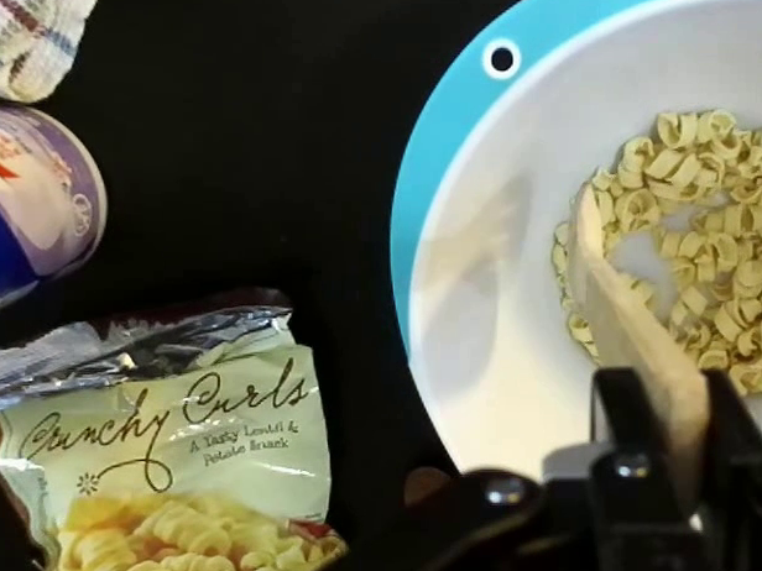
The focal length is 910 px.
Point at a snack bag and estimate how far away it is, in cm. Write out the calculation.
Pixel: (145, 415)
Edge pixels: (46, 564), (328, 465)
Size in pixels = √((328 - 46)² + (564 - 465)²) = 299 px
Physical size ≈ 17.1 cm
Distance = focal length × physical size / size in pixels = 910 × 17.1 / 299 = 52.0 cm
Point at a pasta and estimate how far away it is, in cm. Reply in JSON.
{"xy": [755, 255], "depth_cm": 52.2}
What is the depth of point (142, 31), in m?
0.52
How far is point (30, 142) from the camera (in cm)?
48.6
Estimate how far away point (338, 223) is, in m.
0.55
